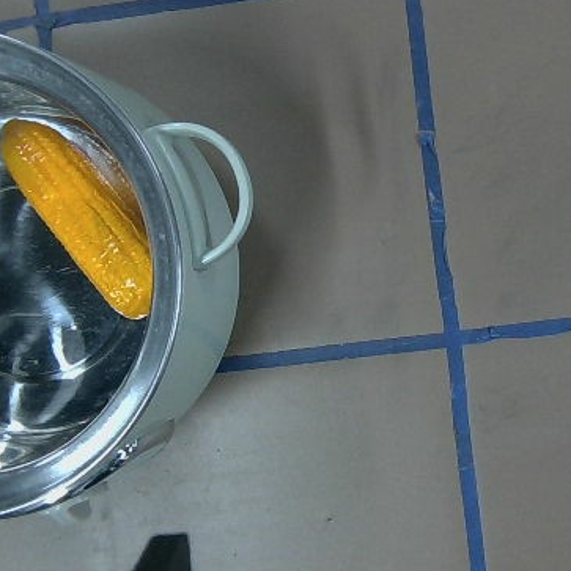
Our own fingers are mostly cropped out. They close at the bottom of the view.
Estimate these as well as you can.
How far is the yellow-orange corn from my fingertips, in inches? No need to be exact.

Around 12 inches

